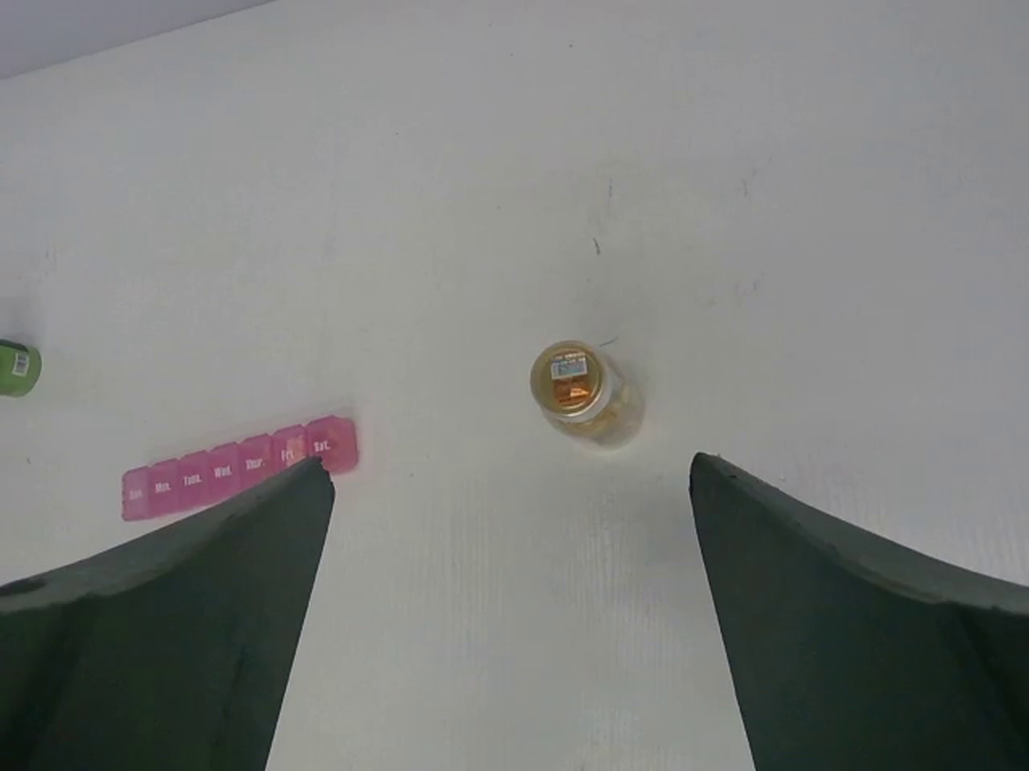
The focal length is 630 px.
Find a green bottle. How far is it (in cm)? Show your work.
Location: (20, 360)
Endpoints: (20, 344), (20, 395)
Size in the image = 395 − 344 = 51 px
Actual size ≈ 4.7 cm
Distance = focal length × actual size ÷ size in the image = 630 × 4.7 ÷ 51 = 58.1 cm
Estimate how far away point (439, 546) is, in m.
0.414
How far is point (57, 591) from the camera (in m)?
0.070
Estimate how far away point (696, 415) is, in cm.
38.0
